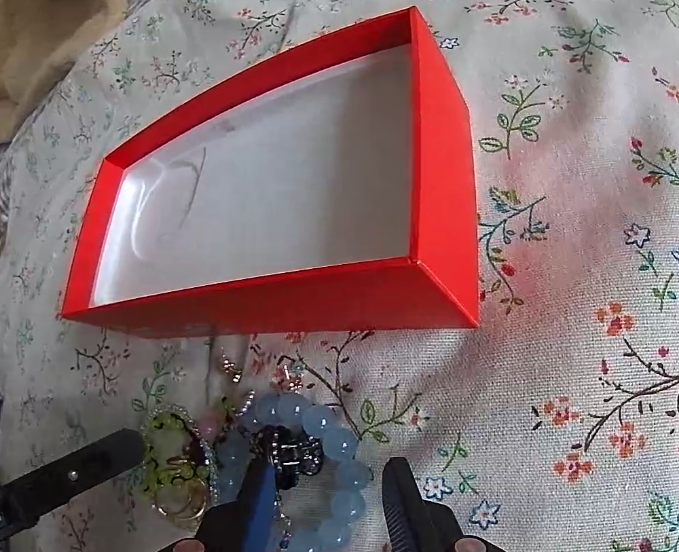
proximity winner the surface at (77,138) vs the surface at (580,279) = surface at (580,279)
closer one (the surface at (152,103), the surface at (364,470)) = surface at (364,470)
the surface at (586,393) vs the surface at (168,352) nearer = surface at (586,393)
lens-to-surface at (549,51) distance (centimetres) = 15.4
